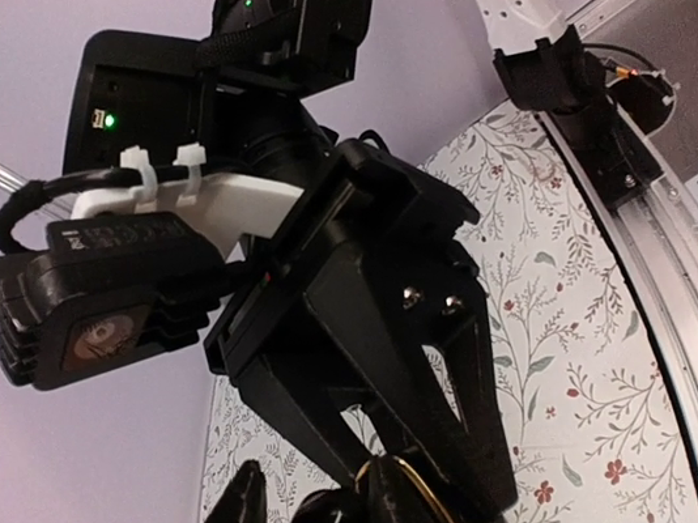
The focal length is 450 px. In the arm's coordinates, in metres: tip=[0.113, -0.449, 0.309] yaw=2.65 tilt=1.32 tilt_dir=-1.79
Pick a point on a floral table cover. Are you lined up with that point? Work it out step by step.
Floral table cover: at (609, 498)
Spot straight below the gripper: (612, 511)
Error right in the picture ≈ 0.000 m
Error up in the picture ≈ 0.011 m
Picture right, in the arm's axes = (cos(yaw), sin(yaw)) = (cos(2.65), sin(2.65)) = (-0.882, 0.472)
Picture up, in the arm's axes = (-sin(yaw), cos(yaw)) = (-0.472, -0.882)
Move = error right × picture right + error up × picture up = 0.000 × (-0.882, 0.472) + 0.011 × (-0.472, -0.882) = (-0.005, -0.010) m
New position = tip + move = (0.113, -0.449) + (-0.005, -0.010) = (0.108, -0.459) m
Length of the move = √((-0.005)² + (-0.010)²) = 0.011 m
Lined up (within 0.02 m)? 0.011 < 0.02, so yes
